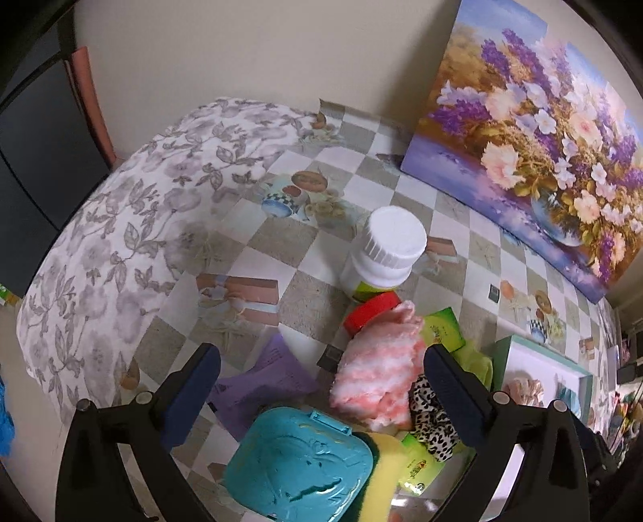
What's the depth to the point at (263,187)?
32.1 cm
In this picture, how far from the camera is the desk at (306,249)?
28.3 cm
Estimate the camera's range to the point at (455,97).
25.0 cm
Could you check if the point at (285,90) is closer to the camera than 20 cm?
no
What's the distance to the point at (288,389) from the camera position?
19.3 cm
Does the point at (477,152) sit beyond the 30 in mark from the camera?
no
